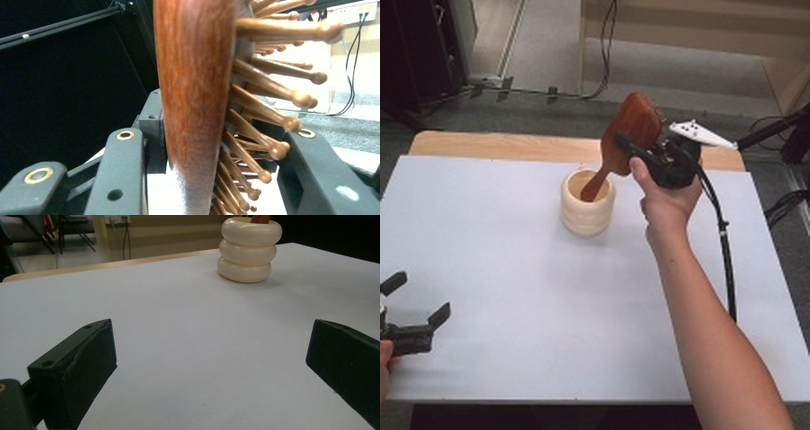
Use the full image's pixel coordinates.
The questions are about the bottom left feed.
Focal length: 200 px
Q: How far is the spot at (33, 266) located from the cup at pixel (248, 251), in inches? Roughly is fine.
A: 113 inches.
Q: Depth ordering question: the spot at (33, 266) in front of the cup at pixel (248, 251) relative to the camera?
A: No.
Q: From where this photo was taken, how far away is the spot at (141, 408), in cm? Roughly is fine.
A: 15 centimetres.
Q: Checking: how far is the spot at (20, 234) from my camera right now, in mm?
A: 2534 millimetres.
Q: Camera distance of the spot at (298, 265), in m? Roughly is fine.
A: 0.46 metres.
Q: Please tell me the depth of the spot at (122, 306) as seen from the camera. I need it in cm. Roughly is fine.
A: 28 centimetres.
